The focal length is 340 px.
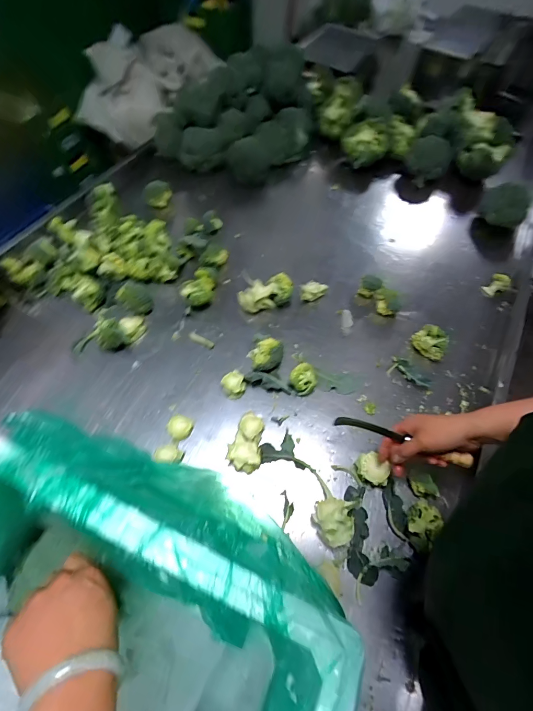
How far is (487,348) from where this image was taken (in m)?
0.73

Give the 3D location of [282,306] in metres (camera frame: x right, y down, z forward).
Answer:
(0.037, -0.109, 0.765)

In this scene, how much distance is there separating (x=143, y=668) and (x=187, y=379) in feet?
1.38

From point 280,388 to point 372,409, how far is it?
17.7 centimetres

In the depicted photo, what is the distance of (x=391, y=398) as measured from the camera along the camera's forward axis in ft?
2.19

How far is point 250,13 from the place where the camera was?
150.1cm

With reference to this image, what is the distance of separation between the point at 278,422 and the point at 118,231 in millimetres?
553

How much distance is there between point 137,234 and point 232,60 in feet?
2.44

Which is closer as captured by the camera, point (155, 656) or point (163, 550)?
point (163, 550)

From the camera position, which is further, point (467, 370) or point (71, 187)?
point (71, 187)

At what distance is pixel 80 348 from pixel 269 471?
44.2cm

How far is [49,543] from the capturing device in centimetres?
41.7

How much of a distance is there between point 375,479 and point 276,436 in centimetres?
18.6

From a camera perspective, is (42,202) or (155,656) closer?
(155,656)

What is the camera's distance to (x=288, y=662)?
27.4 cm

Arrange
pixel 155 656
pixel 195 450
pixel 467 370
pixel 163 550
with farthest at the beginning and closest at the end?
pixel 467 370 > pixel 195 450 > pixel 155 656 > pixel 163 550

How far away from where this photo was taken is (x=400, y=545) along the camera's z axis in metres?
0.54

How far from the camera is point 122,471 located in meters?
0.38

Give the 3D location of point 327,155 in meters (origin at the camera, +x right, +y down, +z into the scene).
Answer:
(0.191, -0.625, 1.065)

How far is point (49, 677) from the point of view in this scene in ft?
0.80

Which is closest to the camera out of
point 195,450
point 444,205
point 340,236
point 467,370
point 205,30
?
point 195,450

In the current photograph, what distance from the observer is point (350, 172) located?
3.350ft

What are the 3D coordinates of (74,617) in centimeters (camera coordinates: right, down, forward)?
(-15.6, 21.3, 27.8)
